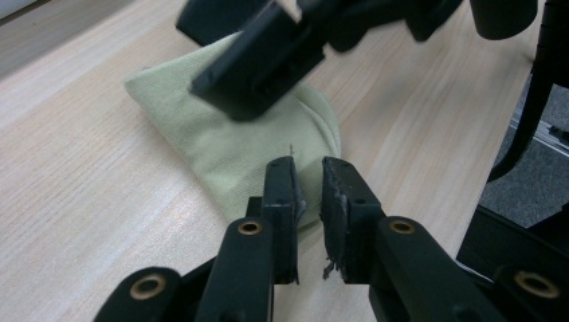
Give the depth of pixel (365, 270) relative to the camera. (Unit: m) 0.08 meters
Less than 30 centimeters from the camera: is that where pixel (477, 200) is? Yes
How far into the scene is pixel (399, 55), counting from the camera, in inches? 7 inches
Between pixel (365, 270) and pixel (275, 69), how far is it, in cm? 7 centimeters
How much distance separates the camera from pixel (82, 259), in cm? 11 centimeters
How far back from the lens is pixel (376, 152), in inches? 6 inches
